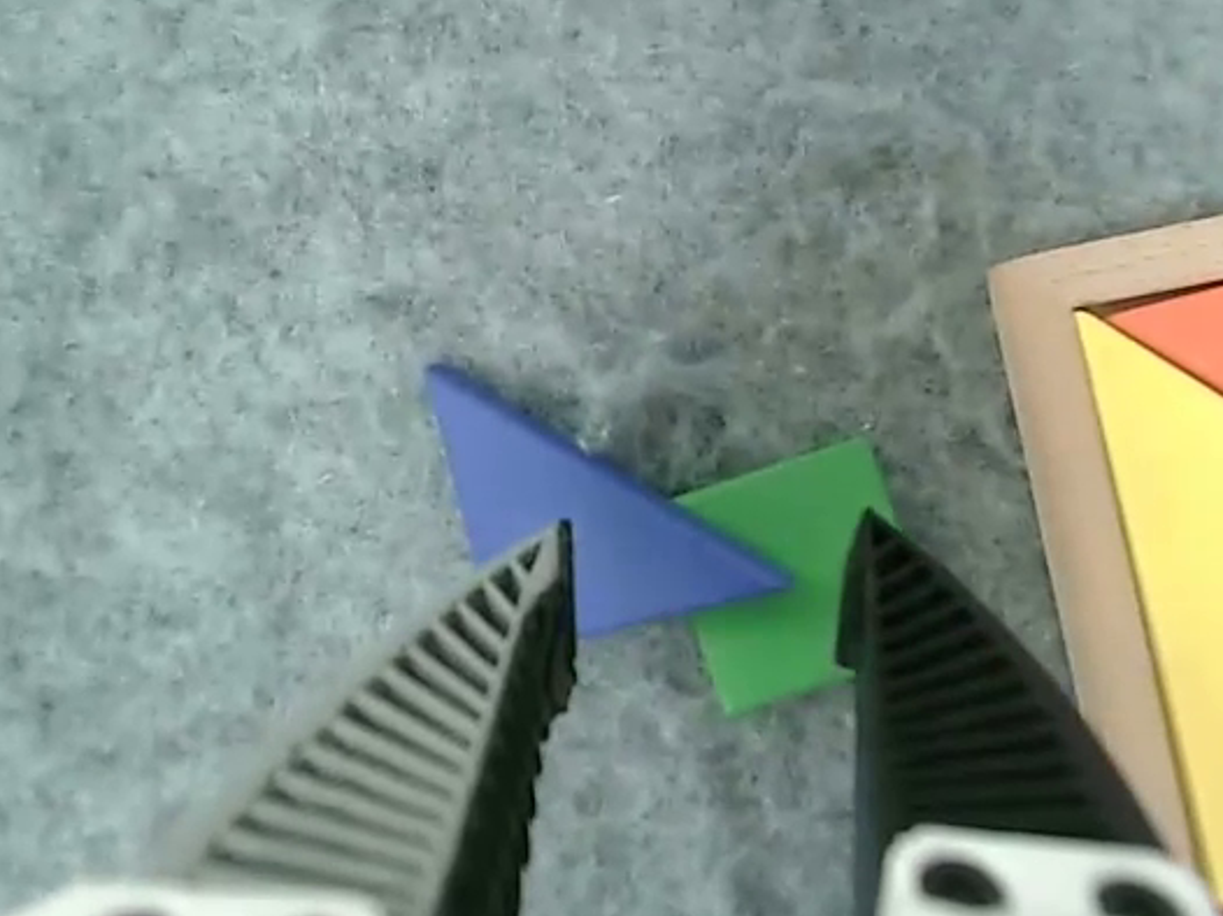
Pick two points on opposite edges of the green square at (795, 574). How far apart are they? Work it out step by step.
Real span ≈ 3.5 cm
Edges: (761, 471), (831, 683)
Span in pixels = √((831 − 761)² + (683 − 471)²) = 223 px
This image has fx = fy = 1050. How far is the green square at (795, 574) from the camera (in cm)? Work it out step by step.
Depth = focal length × real span / span in pixels = 1050 × 3.5 / 223 = 16.5 cm
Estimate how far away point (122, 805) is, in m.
0.174
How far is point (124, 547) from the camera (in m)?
0.177
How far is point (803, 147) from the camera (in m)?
0.181
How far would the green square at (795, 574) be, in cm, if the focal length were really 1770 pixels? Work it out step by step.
Depth = focal length × real span / span in pixels = 1770 × 3.5 / 223 = 27.8 cm
